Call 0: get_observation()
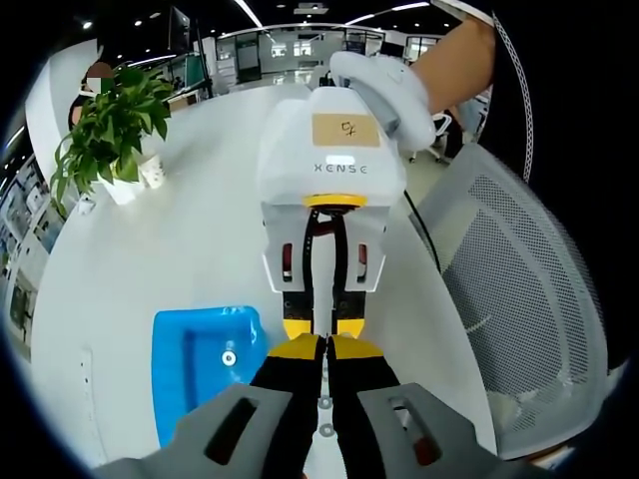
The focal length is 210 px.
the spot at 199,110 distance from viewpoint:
885 millimeters
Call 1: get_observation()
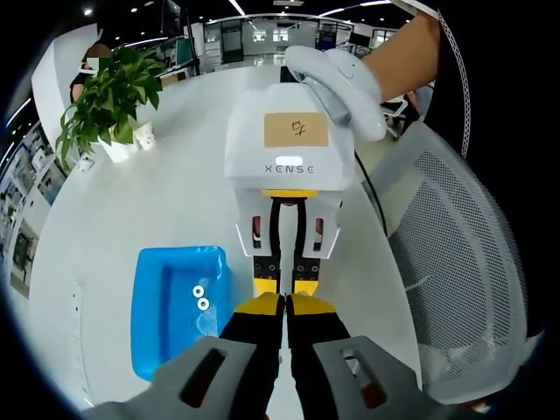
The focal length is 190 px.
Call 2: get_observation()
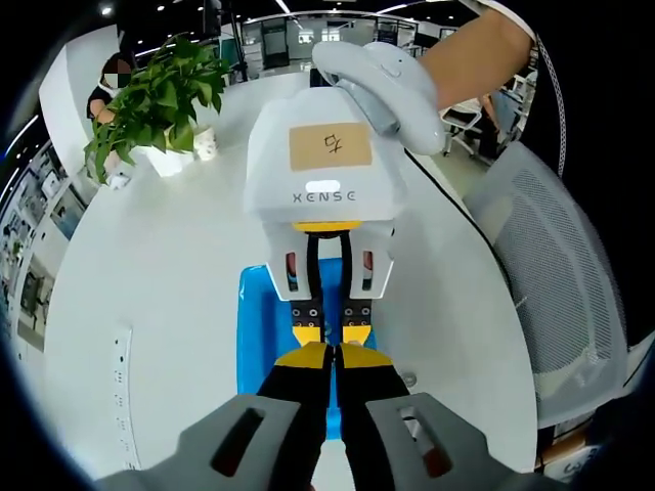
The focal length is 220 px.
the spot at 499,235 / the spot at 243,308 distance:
397 millimeters
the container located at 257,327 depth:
207 millimeters
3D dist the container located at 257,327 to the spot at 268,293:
47 millimeters
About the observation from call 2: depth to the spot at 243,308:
185 millimeters
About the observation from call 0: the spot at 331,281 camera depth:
252 millimeters
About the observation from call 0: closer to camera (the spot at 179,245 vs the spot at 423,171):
the spot at 179,245
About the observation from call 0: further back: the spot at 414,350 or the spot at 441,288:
the spot at 441,288
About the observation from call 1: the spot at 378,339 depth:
166 millimeters
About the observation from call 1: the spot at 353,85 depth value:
60 millimeters
